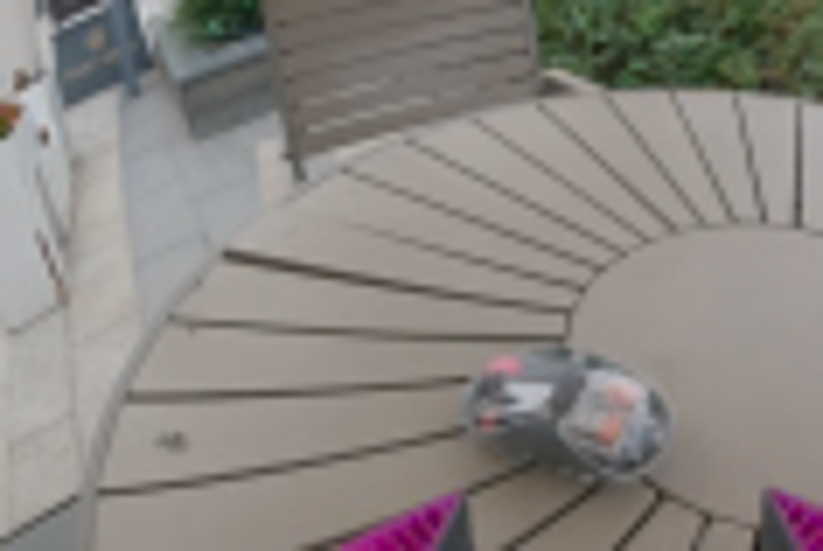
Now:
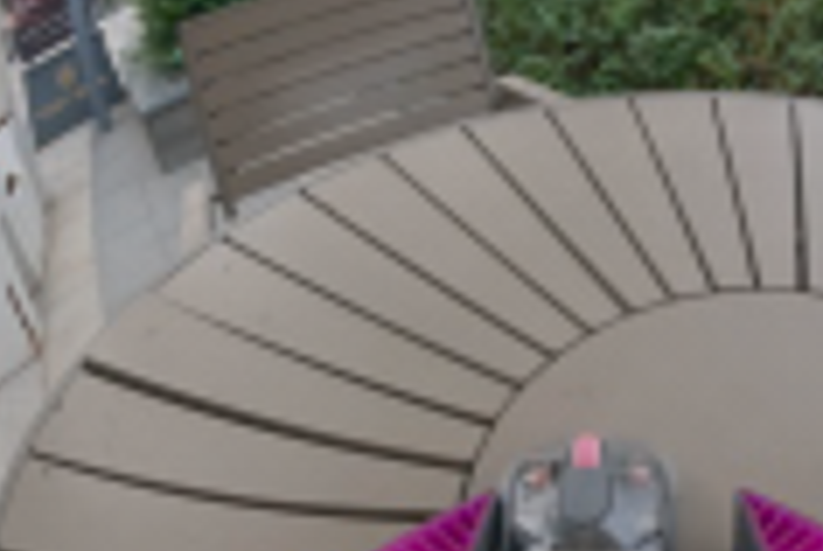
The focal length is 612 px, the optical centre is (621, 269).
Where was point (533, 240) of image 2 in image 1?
[603, 183]
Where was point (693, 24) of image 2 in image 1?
[716, 34]
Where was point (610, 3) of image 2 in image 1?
[638, 9]
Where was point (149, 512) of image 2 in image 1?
[308, 346]
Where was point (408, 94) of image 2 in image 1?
[465, 77]
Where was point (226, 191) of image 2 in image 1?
[296, 150]
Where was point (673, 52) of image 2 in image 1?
[695, 59]
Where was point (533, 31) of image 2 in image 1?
[565, 30]
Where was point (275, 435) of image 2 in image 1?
[419, 294]
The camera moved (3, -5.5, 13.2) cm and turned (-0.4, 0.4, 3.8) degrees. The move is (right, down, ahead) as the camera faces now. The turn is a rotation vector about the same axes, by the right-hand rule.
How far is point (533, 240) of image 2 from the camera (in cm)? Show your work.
Same point in image 1: (603, 183)
Lens distortion: small
Without the rotation = (603, 183) rotated by (0.4, -0.4, -3.8) degrees = (593, 180)
Disparity in x = 593 − 533 = 60 px
Pixels from centre = 593 − 621 = -28 px
Depth = (focal length × move right − pixels from centre × move ahead) ÷ disparity = (612 × 3 − (-28) × 13.2) ÷ 60 = (1836 − (-369.6)) ÷ 60 = 2205.6 ÷ 60 = 36.8 cm
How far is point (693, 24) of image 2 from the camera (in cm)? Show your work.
Same point in image 1: (716, 34)
Lens distortion: too large to triangulate
Estimated depth ≈ 204.1 cm
